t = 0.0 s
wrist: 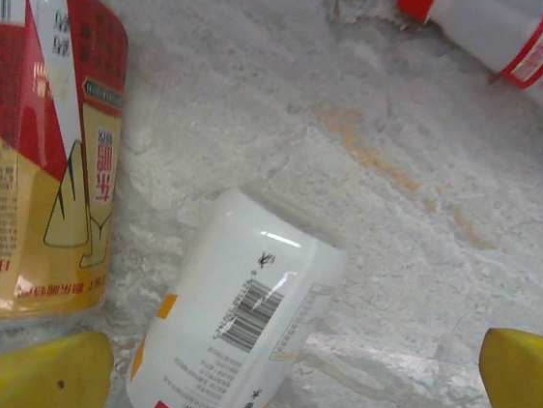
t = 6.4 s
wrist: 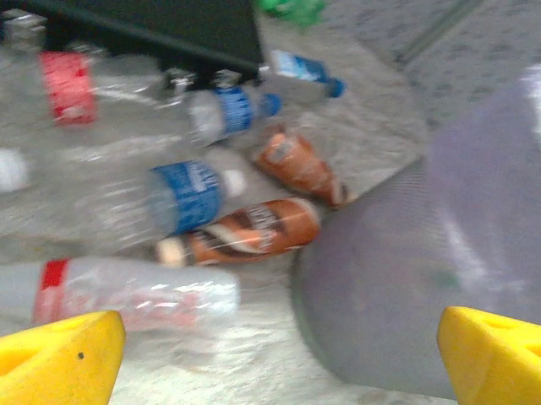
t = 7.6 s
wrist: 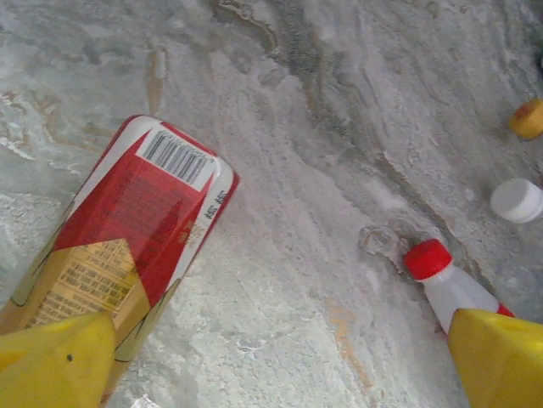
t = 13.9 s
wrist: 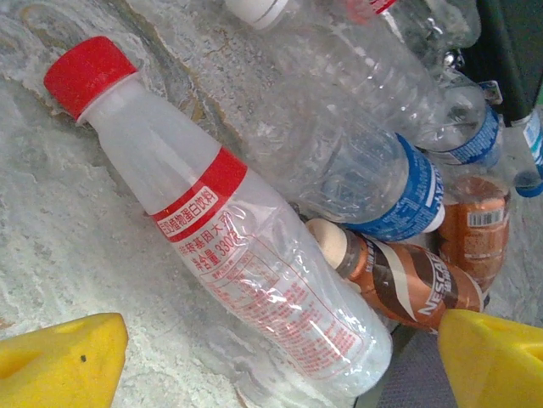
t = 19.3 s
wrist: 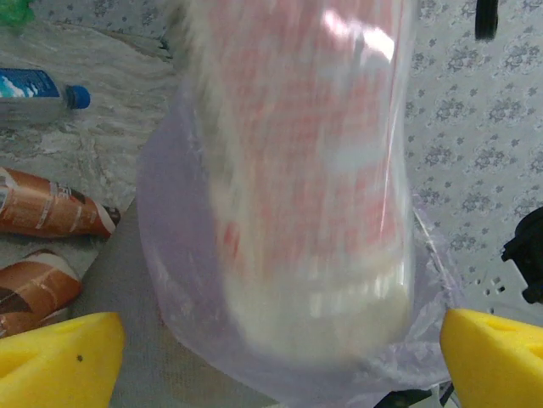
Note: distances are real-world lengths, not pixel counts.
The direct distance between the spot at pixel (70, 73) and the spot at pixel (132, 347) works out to 0.456m.
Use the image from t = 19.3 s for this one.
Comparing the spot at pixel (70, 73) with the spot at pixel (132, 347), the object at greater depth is the spot at pixel (70, 73).
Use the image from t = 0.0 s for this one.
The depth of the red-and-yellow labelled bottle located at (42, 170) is 0.155m.
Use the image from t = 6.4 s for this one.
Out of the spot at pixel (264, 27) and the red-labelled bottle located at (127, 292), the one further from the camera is the spot at pixel (264, 27).
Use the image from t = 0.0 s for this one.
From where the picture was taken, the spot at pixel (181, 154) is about 0.211m away.
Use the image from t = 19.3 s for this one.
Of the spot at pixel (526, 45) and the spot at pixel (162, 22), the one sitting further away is the spot at pixel (162, 22).
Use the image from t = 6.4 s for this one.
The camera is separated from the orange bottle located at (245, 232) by 0.319m.
